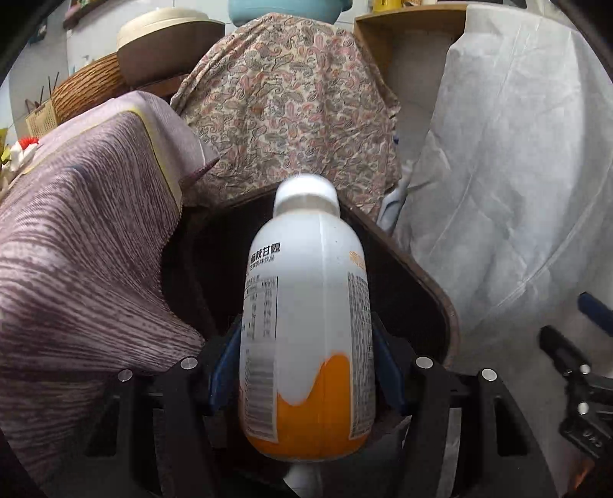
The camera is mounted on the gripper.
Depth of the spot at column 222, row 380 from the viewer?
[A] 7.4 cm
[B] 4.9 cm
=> A
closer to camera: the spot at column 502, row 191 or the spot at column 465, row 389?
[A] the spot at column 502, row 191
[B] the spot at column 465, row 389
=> B
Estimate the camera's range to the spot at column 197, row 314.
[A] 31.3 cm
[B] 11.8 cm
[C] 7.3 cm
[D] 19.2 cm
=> D
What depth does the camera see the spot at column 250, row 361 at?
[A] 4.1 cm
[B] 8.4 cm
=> B
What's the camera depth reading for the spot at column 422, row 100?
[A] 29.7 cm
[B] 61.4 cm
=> B
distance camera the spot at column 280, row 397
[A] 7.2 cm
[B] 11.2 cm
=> A
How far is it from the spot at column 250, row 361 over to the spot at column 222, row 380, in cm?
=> 1.4 cm
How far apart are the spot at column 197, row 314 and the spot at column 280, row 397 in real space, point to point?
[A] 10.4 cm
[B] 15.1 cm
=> B
